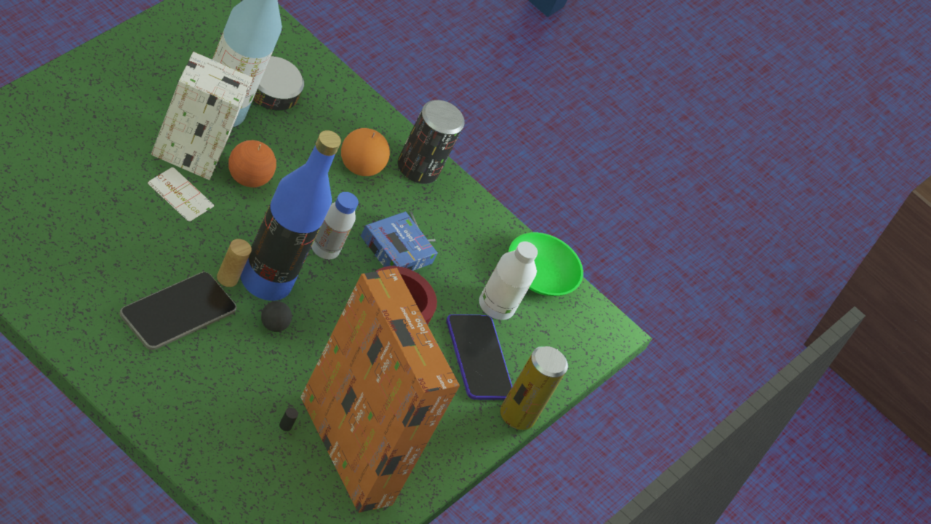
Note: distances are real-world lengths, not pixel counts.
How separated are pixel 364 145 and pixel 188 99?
0.297 meters

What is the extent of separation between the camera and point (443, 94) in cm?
549.9

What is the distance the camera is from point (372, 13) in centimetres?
558.3

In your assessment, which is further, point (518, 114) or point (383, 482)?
point (518, 114)

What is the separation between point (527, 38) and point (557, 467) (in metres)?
1.136

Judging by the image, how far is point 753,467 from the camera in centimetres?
390.2

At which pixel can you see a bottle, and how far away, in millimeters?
[291, 224], 3595 millimeters

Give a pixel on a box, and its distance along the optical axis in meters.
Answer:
[201,115], 3.734 meters

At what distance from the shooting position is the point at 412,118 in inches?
213.45

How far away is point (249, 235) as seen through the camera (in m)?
3.778

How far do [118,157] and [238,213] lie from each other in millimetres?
189

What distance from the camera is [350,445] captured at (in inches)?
138.59

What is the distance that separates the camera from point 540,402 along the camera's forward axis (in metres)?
3.667

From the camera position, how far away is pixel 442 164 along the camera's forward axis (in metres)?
3.939

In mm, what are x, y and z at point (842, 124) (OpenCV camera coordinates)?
(834, -303, 5876)

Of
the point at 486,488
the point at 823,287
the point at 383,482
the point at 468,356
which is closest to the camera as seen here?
the point at 383,482

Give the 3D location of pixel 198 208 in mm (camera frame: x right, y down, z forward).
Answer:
(-379, -76, 3776)

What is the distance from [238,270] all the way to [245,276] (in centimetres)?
2.9

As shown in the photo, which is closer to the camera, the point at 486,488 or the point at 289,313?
the point at 289,313
